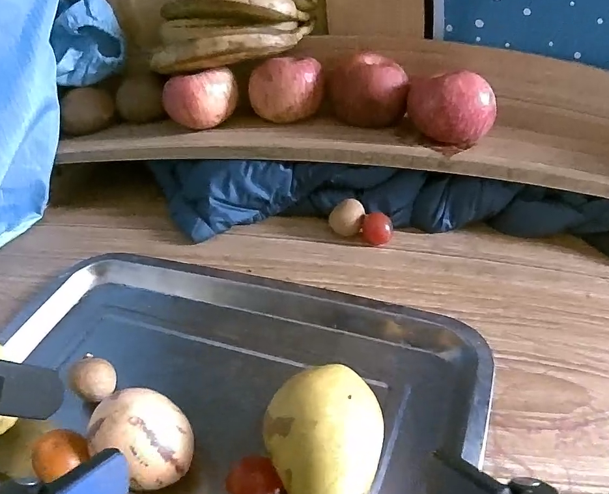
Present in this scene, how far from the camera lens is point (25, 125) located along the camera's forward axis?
38.7cm

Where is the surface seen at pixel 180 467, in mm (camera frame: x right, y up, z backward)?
(-57, -99, -200)

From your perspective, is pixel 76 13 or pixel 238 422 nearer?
pixel 238 422

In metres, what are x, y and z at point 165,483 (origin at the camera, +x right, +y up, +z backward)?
(-0.064, -0.107, -0.197)

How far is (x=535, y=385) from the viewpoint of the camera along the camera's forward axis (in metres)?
0.252

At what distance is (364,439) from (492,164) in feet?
0.801

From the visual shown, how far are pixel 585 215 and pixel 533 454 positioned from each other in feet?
0.759

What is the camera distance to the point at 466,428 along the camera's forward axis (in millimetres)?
219

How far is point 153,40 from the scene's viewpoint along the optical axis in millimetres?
469

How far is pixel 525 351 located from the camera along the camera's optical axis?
0.901 ft

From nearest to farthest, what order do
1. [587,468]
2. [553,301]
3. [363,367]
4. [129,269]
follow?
[587,468]
[363,367]
[553,301]
[129,269]

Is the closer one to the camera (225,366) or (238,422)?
(238,422)

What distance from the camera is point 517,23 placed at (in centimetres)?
37.8

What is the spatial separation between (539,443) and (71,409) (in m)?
0.265

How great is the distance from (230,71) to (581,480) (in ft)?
1.325

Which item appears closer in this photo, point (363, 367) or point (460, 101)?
point (363, 367)

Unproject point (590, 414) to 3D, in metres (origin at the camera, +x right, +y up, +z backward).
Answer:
(0.165, -0.087, -0.230)

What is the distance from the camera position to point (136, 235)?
411 millimetres

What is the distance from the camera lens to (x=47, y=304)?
313mm

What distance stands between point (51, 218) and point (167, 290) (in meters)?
0.213

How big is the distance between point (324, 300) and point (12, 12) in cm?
41.0

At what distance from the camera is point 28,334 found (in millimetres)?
295

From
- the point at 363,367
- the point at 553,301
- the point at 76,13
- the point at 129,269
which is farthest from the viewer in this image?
the point at 76,13
